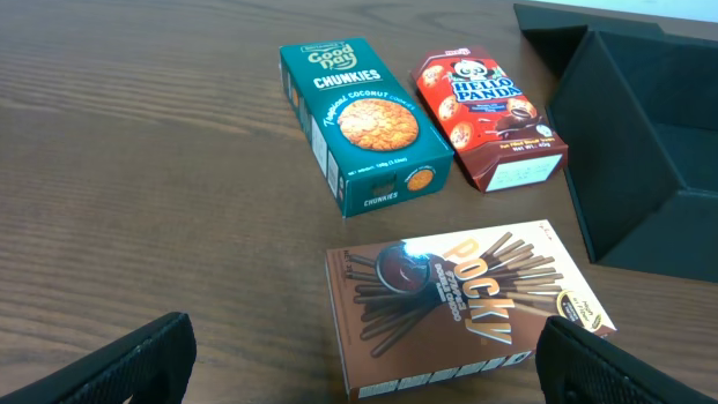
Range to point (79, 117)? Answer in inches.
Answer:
Around 12.2 in
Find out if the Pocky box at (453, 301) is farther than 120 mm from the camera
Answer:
Yes
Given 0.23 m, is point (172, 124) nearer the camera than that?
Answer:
No
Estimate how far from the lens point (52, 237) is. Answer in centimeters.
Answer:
Around 23.8 cm
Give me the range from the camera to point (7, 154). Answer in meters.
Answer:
Around 0.279 m
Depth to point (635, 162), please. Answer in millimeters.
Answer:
Around 225 mm
